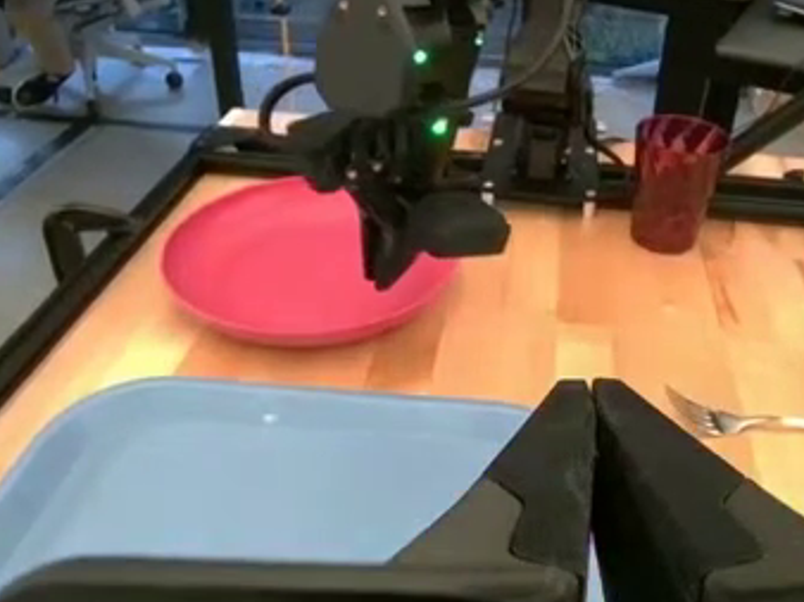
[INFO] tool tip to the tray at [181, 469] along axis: 32 cm
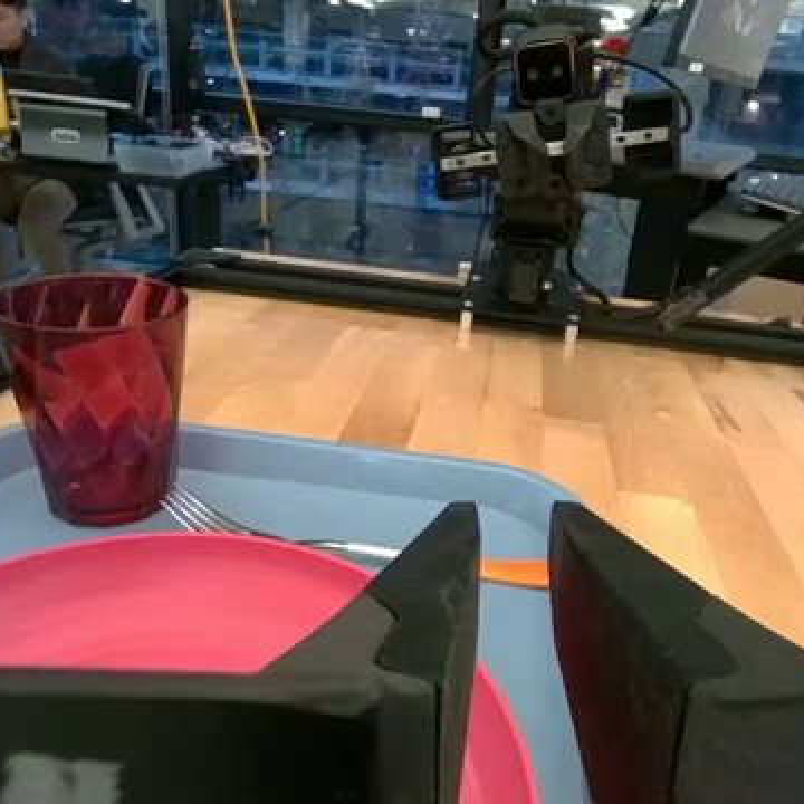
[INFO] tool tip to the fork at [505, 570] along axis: 22 cm
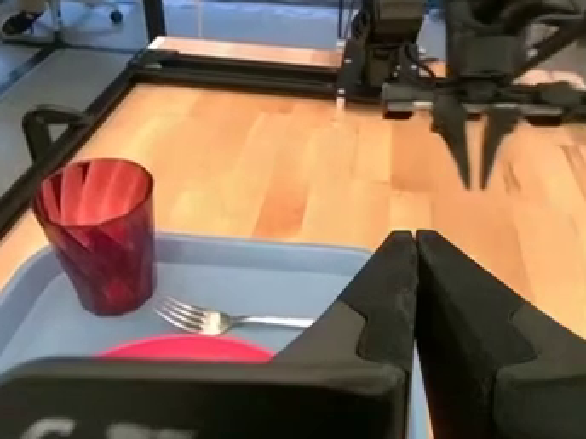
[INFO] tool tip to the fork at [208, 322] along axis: 29 cm
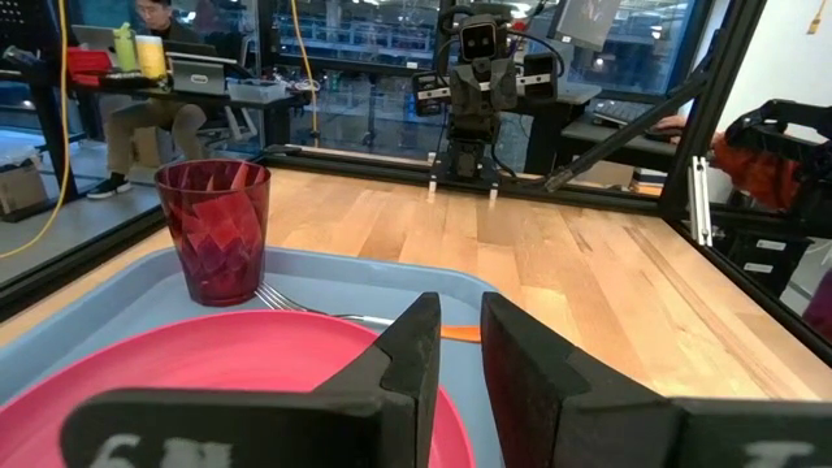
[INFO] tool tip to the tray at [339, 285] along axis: 28 cm
